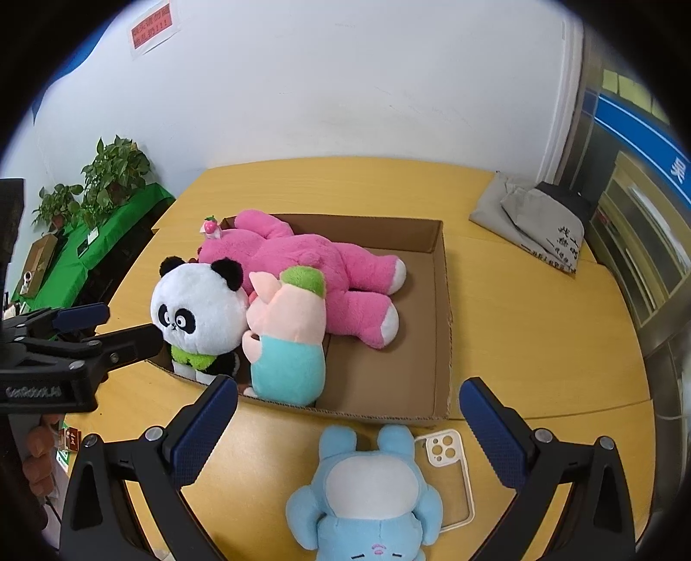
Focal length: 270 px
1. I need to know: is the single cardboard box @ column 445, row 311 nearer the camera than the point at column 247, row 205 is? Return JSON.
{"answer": true}
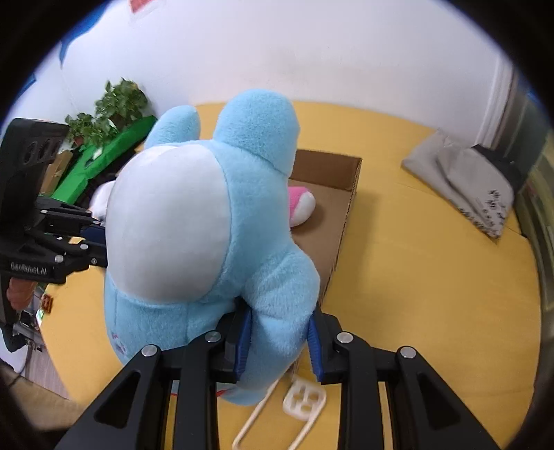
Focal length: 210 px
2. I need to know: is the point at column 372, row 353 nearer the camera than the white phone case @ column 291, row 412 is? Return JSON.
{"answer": true}
